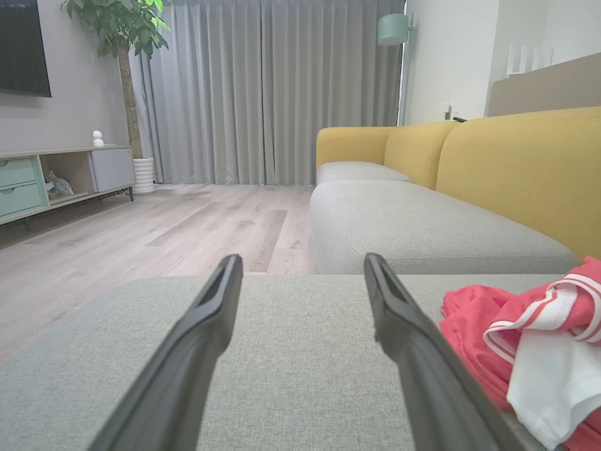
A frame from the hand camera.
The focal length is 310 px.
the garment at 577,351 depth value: 19.9cm
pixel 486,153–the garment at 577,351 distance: 120.0cm
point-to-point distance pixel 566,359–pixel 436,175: 163.5cm
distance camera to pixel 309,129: 367.4cm
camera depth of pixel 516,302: 24.1cm
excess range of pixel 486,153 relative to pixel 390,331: 112.4cm
